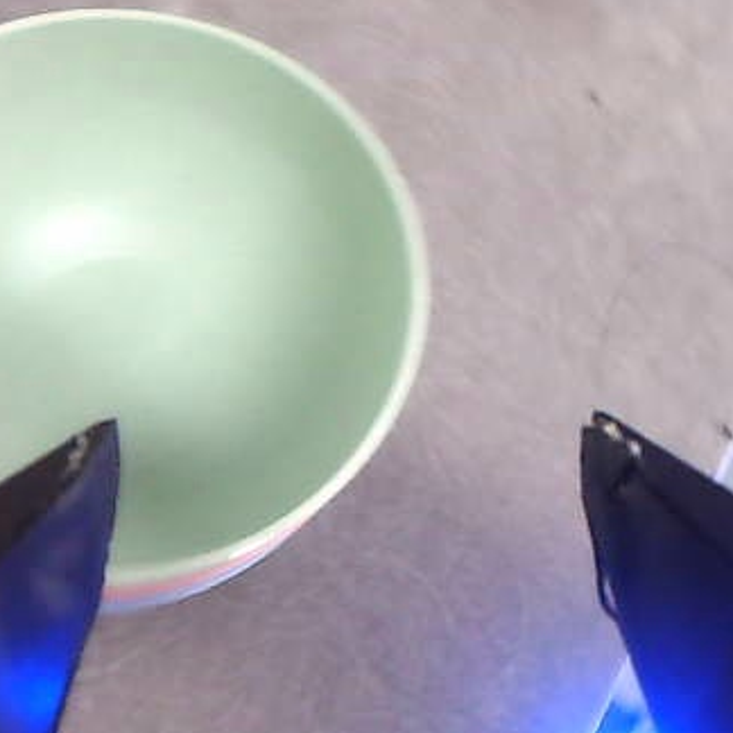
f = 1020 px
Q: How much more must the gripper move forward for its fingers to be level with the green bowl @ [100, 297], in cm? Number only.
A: 20.6
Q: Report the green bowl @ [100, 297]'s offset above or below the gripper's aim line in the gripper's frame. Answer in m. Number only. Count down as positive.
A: 0.064
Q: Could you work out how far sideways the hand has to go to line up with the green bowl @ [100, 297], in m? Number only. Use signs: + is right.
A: -0.085
